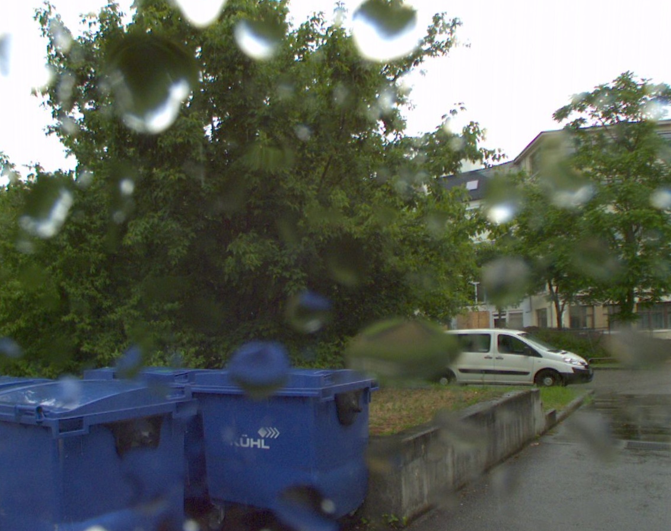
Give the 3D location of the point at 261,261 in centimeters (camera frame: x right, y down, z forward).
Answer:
(-103, -5, 765)

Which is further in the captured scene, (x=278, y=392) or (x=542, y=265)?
(x=542, y=265)

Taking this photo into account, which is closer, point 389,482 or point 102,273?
point 389,482

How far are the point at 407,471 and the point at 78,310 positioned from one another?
568 centimetres

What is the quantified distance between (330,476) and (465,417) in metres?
2.53

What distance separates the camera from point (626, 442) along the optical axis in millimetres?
9256

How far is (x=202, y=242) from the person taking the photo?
7974 millimetres

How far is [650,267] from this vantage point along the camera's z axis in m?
30.7

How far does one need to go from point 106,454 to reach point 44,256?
626 cm

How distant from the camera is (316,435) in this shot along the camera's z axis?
4074 mm

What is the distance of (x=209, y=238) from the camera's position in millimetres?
8179

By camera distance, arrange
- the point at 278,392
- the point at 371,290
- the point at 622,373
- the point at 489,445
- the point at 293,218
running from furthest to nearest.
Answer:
the point at 622,373, the point at 371,290, the point at 293,218, the point at 489,445, the point at 278,392

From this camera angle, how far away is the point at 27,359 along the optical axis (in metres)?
8.56

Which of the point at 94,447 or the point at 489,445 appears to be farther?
the point at 489,445

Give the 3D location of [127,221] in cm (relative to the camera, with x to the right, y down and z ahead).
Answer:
(-321, -67, 852)

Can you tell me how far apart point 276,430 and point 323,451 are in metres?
0.39

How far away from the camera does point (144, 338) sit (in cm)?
783

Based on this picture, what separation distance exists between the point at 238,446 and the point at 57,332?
537 cm

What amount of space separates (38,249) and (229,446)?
538 centimetres

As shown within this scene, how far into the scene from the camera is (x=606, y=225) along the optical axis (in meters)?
31.2

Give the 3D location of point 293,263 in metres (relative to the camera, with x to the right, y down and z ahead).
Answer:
(-0.64, -0.02, 8.04)

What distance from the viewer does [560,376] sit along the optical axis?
686 inches

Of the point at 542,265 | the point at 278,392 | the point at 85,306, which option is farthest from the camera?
the point at 542,265
